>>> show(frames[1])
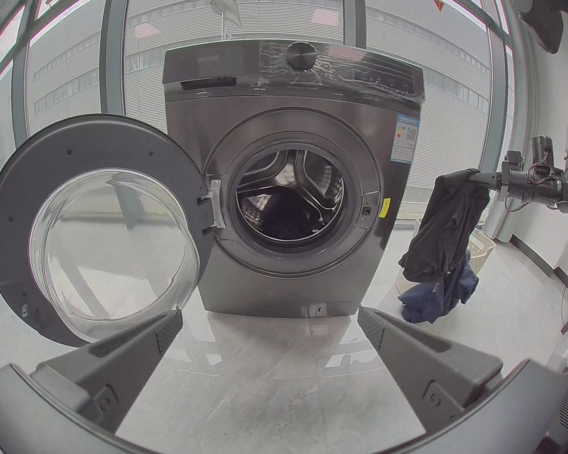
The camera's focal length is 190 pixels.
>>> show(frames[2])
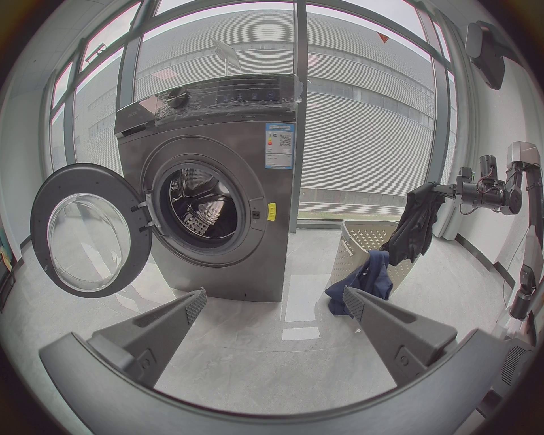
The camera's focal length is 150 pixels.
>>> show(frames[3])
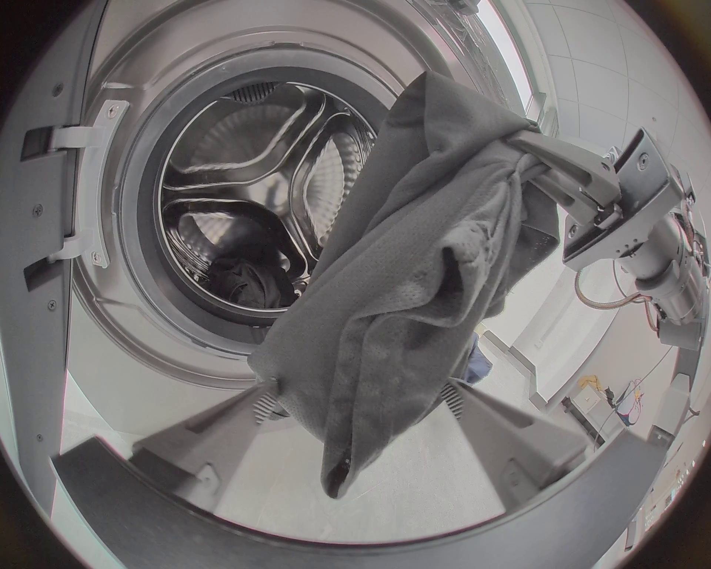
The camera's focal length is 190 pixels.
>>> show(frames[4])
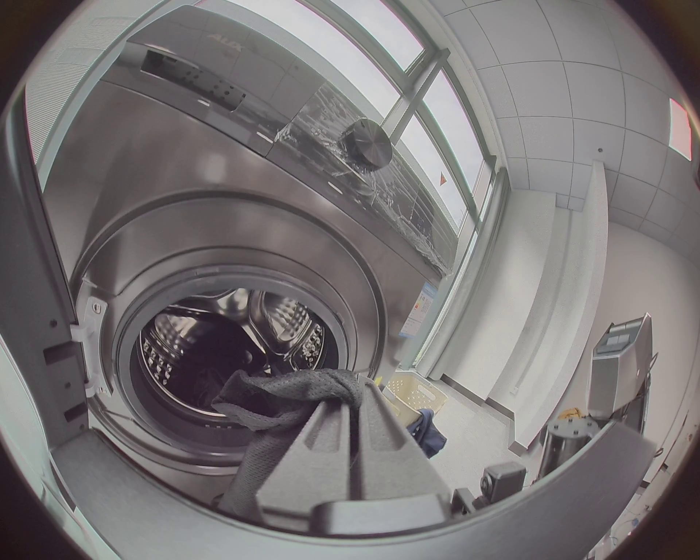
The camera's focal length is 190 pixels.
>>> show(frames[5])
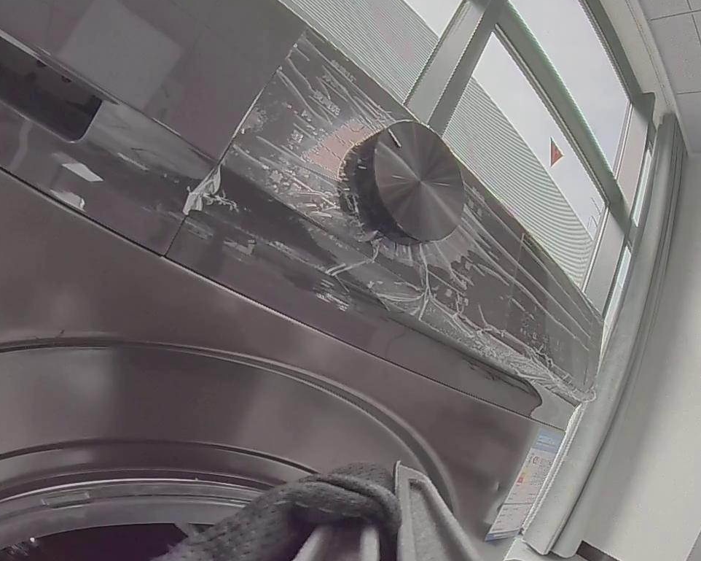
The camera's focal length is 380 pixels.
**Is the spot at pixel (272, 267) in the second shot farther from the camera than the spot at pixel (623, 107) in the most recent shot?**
No

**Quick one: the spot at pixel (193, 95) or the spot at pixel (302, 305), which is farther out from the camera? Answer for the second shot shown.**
The spot at pixel (302, 305)

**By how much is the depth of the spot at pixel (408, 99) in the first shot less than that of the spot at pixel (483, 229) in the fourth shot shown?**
1612 millimeters

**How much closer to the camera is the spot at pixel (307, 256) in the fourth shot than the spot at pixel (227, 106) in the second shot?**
78 millimeters

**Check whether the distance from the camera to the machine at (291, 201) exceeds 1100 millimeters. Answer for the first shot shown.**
No

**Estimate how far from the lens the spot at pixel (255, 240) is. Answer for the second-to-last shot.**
About 172 millimeters

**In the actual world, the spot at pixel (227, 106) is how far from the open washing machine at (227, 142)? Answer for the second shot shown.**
About 87 millimeters

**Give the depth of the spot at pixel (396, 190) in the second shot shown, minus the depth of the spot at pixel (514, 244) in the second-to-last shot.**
-697 millimeters

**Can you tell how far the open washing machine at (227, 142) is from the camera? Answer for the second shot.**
About 334 millimeters

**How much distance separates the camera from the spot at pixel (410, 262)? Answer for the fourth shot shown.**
About 291 millimeters

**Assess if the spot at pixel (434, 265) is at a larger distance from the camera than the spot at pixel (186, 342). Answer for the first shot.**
No

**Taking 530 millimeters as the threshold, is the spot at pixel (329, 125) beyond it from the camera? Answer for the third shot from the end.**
No

